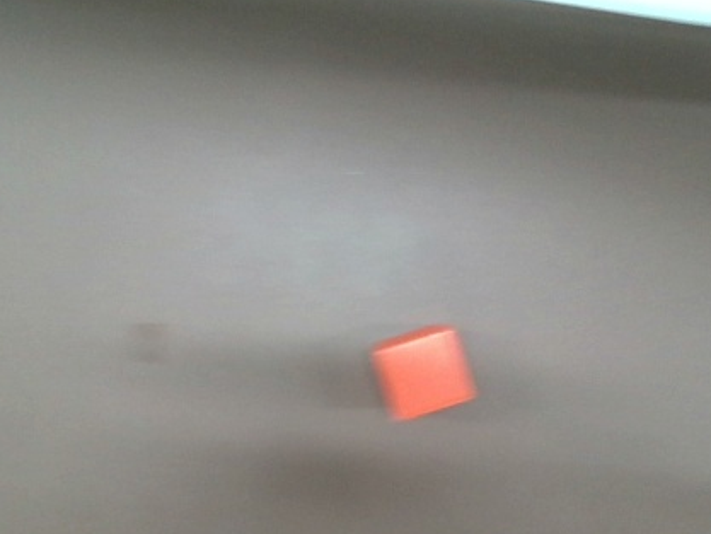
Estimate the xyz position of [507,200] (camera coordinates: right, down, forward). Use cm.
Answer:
(10.6, -4.6, 47.1)

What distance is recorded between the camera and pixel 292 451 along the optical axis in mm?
466

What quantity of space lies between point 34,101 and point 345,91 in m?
0.219

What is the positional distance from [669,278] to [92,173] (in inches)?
16.31

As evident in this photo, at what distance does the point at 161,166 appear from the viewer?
0.467 m

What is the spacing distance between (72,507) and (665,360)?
0.440 metres

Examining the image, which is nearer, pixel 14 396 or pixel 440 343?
pixel 440 343

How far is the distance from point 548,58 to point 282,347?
0.274m

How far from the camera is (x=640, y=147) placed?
474mm

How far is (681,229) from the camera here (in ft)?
1.554

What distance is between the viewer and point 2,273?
46.4 cm

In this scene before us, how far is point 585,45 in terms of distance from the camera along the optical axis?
47.4 cm

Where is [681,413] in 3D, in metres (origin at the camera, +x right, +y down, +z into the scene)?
(0.232, 0.105, 0.472)

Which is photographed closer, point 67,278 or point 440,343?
point 440,343

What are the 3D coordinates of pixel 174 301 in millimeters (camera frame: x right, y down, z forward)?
(-129, 25, 466)

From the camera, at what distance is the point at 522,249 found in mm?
470

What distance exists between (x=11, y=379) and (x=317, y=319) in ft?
0.743

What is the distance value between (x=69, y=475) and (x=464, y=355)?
11.76 inches

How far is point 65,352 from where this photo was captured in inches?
18.25

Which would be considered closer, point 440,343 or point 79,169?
point 440,343

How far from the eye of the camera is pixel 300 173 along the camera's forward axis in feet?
1.537
